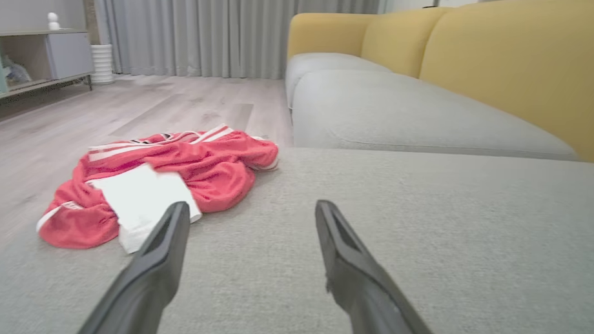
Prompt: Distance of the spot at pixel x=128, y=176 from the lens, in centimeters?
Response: 28.6 centimeters from the camera.

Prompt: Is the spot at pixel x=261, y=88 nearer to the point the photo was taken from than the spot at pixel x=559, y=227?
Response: no

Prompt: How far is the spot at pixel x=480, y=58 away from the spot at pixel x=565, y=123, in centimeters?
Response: Estimated: 47.8 centimeters.

